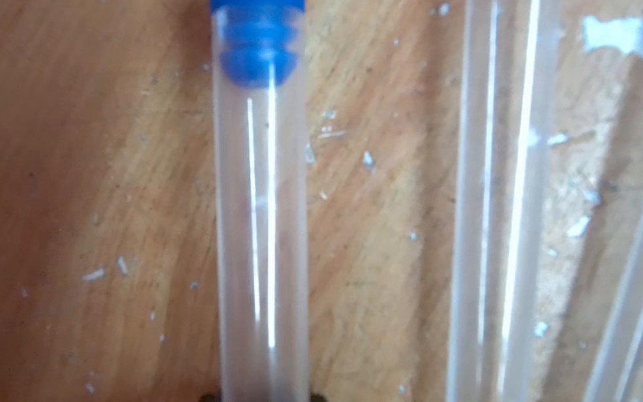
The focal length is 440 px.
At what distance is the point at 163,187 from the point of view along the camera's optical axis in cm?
9.3

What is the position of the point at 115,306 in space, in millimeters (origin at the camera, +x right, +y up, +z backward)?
(-47, -22, -97)

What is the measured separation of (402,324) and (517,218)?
0.031 metres

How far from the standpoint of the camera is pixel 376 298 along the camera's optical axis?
0.096 meters

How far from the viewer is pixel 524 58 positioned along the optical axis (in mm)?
88

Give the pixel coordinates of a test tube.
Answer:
(261, 233)

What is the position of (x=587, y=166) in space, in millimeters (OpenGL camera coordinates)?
(51, 7, -91)

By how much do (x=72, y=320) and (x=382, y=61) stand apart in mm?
88

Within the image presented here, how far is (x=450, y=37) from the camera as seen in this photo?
0.088 metres

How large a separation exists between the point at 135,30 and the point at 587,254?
102 mm

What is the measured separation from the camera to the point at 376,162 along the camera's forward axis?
0.092 metres

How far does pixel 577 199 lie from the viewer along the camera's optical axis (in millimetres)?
92

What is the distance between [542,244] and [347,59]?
0.172 feet

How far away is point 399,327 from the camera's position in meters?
0.097

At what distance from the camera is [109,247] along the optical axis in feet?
0.313
